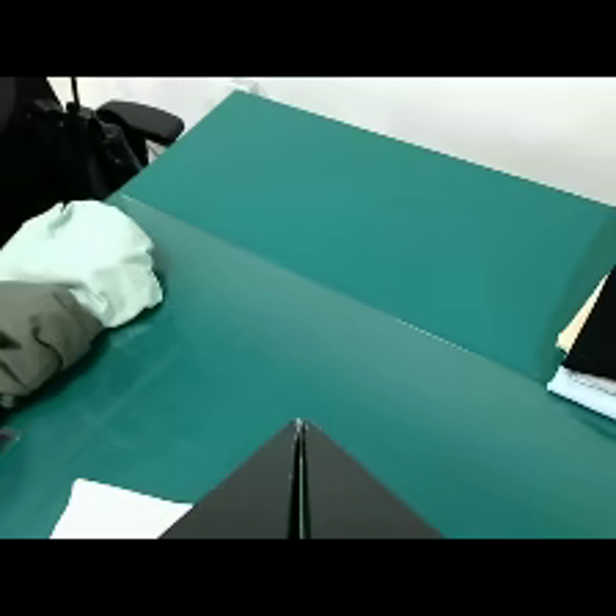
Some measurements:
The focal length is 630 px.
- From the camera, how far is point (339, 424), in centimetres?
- I'd estimate 75.0 cm.
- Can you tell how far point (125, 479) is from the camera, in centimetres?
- 75.1 cm from the camera.
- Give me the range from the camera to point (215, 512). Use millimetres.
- Around 114 mm.
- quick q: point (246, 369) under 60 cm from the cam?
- Nope
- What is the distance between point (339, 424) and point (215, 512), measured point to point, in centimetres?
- roughly 64.7 cm
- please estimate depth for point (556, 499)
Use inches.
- 25.9 in from the camera.
